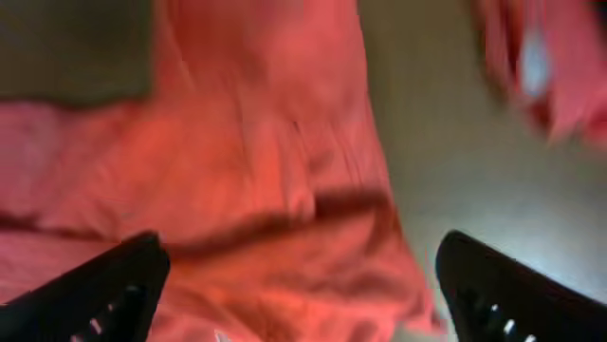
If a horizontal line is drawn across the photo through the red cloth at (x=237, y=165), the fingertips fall below it.
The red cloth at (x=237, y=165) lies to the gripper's left.
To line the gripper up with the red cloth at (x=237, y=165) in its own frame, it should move 2 in left and 2 in down.
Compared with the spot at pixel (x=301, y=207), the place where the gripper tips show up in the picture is lower.
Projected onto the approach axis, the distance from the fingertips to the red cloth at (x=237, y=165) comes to 8 in.
